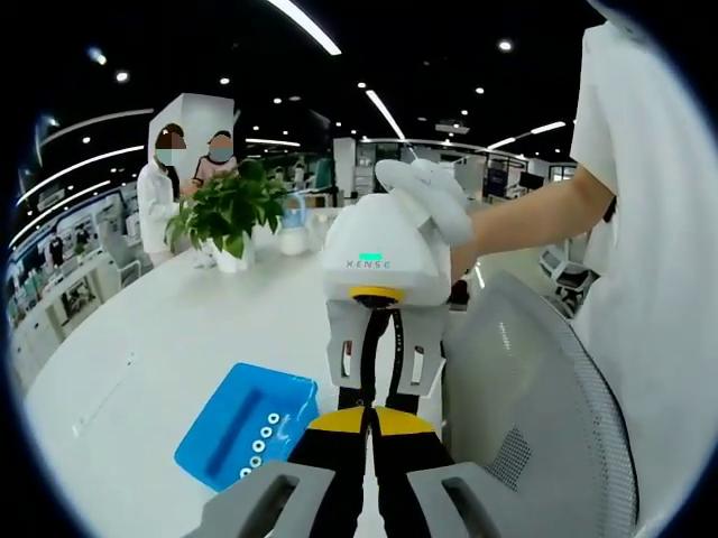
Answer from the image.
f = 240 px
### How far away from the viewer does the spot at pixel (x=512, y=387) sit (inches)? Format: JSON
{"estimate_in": 8.8}

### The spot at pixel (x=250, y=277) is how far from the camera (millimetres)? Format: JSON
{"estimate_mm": 625}

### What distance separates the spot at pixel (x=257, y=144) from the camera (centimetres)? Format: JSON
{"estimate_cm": 344.7}

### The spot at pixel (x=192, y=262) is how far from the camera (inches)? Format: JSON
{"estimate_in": 29.6}

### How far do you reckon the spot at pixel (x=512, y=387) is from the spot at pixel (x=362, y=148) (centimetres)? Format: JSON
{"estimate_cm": 591.1}

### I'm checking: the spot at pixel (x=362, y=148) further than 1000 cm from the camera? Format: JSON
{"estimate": false}

